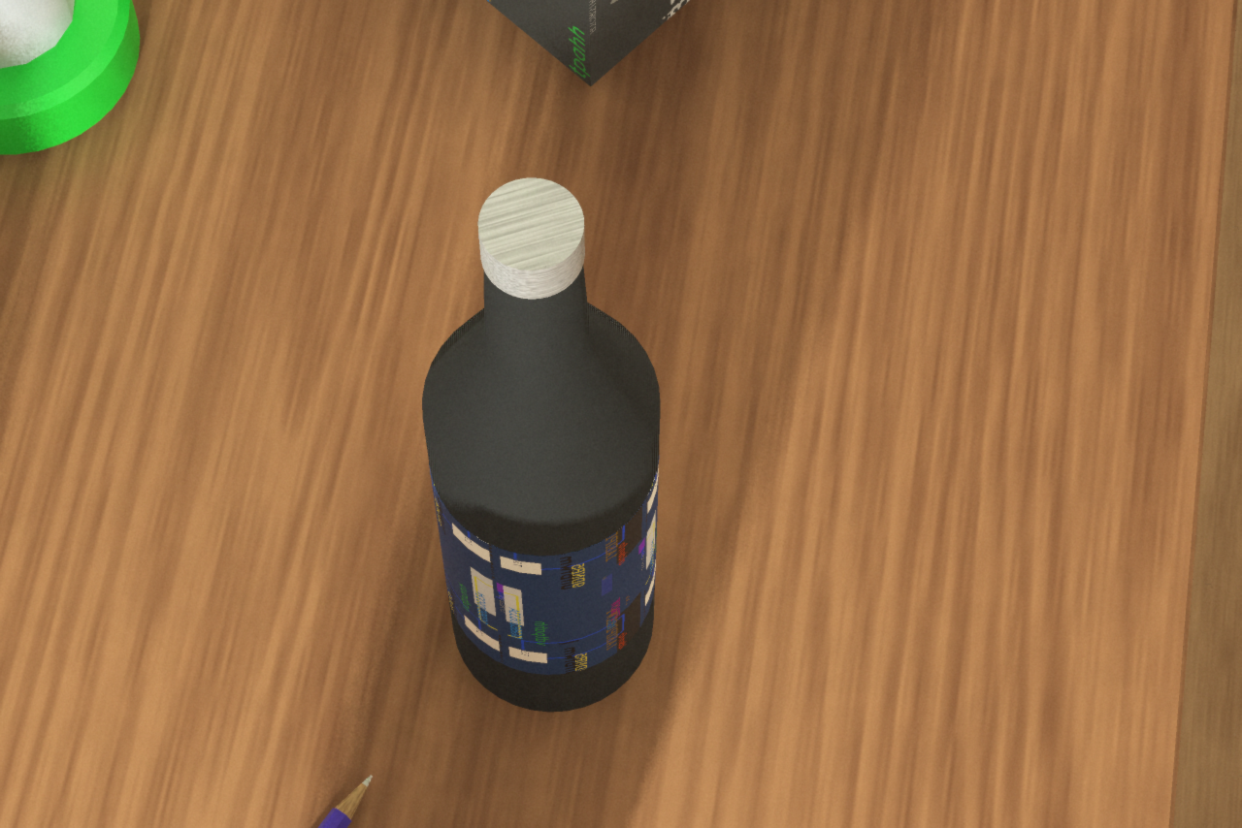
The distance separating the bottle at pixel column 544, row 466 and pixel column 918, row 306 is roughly 29.7 centimeters.
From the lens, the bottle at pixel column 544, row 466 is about 87.1 centimeters away.
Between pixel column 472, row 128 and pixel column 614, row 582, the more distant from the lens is pixel column 472, row 128.
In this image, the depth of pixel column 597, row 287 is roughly 112.8 centimeters.
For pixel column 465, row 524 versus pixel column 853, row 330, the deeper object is pixel column 853, row 330.
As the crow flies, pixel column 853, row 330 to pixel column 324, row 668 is 24.8 centimeters.
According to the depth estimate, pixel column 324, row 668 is 105.8 centimeters from the camera.
